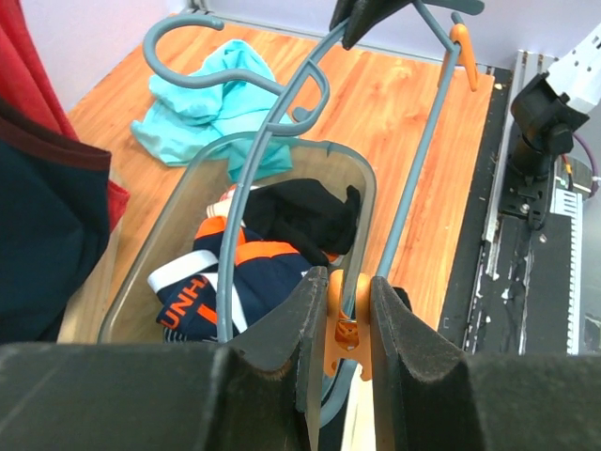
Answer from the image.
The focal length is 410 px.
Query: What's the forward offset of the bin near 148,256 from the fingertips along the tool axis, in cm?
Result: The bin near 148,256 is 18.7 cm ahead.
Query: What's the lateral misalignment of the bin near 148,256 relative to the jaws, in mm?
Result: 236 mm left, roughly.
